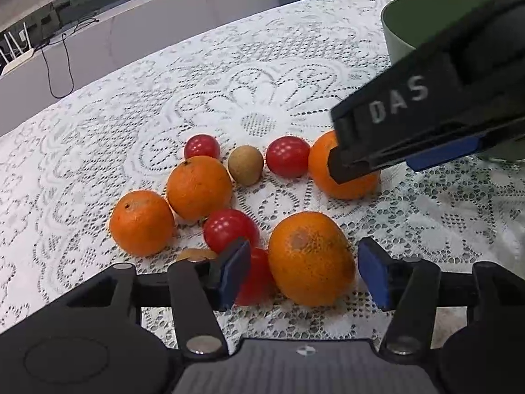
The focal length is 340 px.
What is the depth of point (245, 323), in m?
0.166
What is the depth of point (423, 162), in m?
0.172
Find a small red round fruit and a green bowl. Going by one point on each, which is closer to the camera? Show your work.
Small red round fruit: at (286, 155), depth ≈ 22.8 cm
Green bowl: at (413, 19), depth ≈ 28.6 cm
Depths: 22.8 < 28.6
Closer to the camera: small red round fruit
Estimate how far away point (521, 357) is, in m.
0.048
